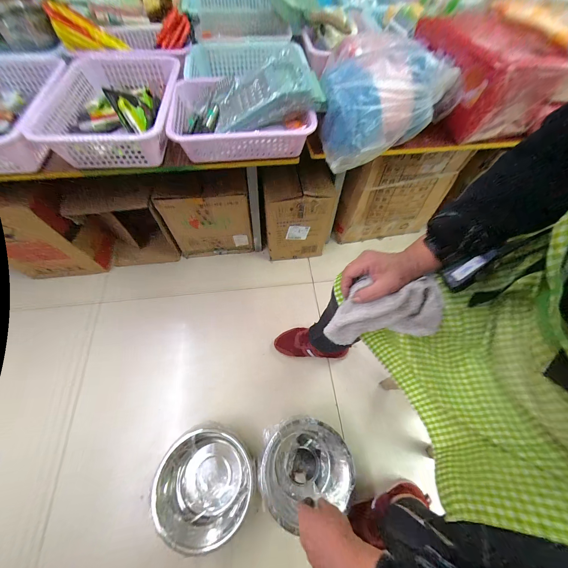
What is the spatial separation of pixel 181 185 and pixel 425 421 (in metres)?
0.795

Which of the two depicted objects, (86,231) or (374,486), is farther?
(86,231)

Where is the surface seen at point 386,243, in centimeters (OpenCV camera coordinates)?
(45.9, -17.9, 109.5)

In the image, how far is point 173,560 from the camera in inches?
24.03

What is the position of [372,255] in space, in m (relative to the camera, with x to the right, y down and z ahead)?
(0.139, -0.045, 0.385)

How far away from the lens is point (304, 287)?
0.934 meters

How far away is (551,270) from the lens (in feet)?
0.751

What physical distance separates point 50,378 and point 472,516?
1.163 m

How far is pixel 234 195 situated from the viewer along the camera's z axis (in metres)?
0.737

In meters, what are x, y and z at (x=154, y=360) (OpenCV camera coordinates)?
(-0.457, 0.269, 0.864)

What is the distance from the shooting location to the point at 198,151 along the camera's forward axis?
1.660 feet

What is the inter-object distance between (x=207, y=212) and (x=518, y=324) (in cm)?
76.4

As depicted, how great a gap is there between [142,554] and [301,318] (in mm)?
744

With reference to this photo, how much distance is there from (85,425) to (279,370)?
66.5 cm

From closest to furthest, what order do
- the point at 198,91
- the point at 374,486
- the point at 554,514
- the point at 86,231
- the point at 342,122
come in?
the point at 554,514
the point at 342,122
the point at 198,91
the point at 374,486
the point at 86,231

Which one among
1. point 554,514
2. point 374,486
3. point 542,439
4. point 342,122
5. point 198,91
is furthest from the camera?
point 374,486

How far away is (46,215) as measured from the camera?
0.706 meters

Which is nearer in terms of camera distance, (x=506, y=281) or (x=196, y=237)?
(x=506, y=281)

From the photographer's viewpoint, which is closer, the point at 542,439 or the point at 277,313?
the point at 542,439

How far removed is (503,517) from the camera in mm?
284

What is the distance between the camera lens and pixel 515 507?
0.930 feet

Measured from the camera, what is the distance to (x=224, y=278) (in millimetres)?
1035

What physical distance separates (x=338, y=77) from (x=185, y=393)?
92.0cm
